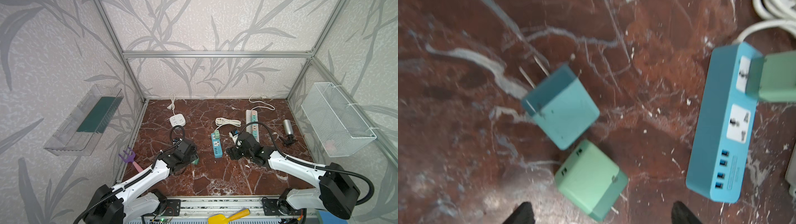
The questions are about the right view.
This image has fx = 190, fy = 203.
How wide do my fingers need to spread to hold the loose green plug near (591,179) in centimeters? Write numbers in words.
=> five centimetres
what depth is the teal plug near (561,106) at
(Unit: centimeters) Write numbers in words.
=> thirteen centimetres
Checking: how far is the loose green plug near (591,179) from my camera right now in centimeters? Write numbers in words.
=> fourteen centimetres
